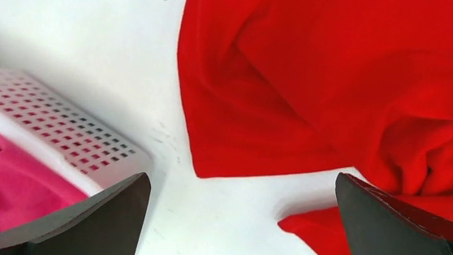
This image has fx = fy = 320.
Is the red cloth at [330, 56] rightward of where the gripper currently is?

Yep

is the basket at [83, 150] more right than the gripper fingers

Nope

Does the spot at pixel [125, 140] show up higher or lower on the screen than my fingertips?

Higher.

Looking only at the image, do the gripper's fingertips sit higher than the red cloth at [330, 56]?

Nope.

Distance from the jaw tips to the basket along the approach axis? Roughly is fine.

88 millimetres forward.

